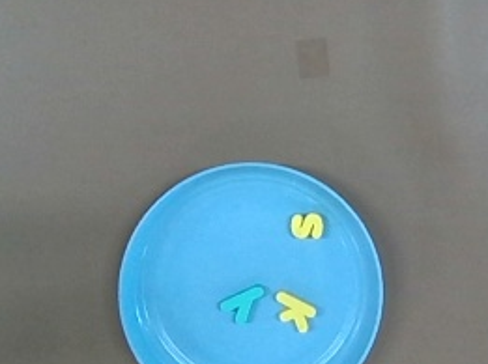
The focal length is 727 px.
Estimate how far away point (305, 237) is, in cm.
56.0
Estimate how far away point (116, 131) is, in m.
0.56
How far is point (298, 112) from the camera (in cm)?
56.5
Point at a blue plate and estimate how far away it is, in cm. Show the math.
Pixel: (197, 245)
Edges: (118, 293), (384, 293)
Size in pixels = 384 - 118 = 266 px
Physical size: about 20.0 cm
Distance = focal length * physical size / size in pixels = 727 * 20.0 / 266 = 54.7 cm
